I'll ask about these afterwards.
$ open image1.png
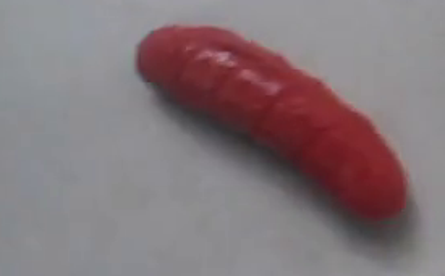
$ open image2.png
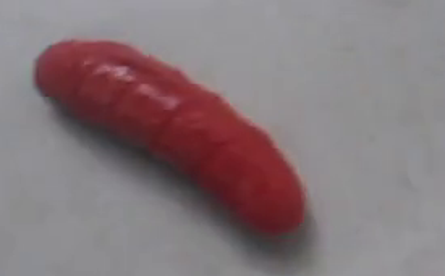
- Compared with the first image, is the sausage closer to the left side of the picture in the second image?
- Yes
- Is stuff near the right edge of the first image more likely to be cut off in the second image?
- No
